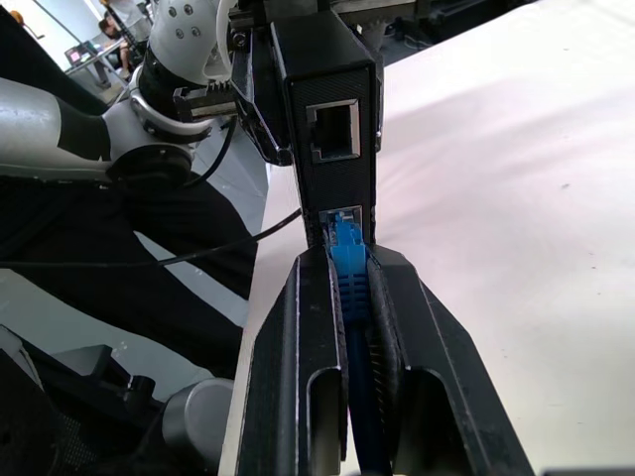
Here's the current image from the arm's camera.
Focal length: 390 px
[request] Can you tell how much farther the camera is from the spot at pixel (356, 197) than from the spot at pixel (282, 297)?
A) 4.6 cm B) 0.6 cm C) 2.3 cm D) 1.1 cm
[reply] C
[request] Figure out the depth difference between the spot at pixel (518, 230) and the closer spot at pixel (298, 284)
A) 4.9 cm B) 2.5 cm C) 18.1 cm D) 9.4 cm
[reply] C
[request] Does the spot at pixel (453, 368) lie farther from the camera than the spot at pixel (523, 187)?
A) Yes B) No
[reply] B
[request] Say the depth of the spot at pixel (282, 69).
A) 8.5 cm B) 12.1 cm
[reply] A
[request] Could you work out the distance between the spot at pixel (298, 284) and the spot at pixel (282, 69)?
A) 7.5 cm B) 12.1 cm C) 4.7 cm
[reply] C
